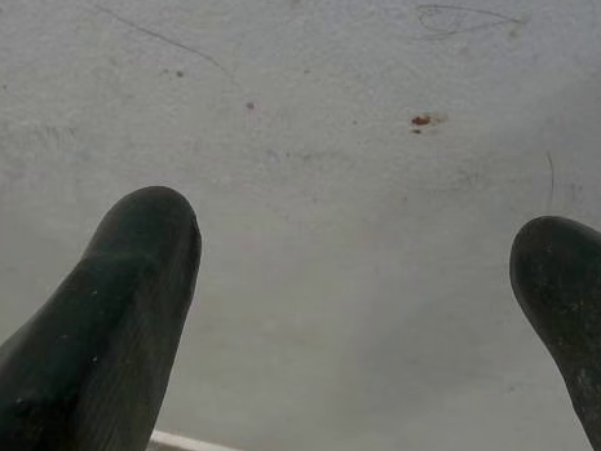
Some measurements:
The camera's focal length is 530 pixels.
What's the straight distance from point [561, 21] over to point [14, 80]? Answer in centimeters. Approx. 31.7 cm.
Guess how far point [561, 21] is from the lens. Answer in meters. Approx. 0.230 m.
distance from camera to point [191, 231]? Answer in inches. Approx. 3.9 in.
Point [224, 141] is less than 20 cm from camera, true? Nope.
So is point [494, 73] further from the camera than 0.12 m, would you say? Yep.
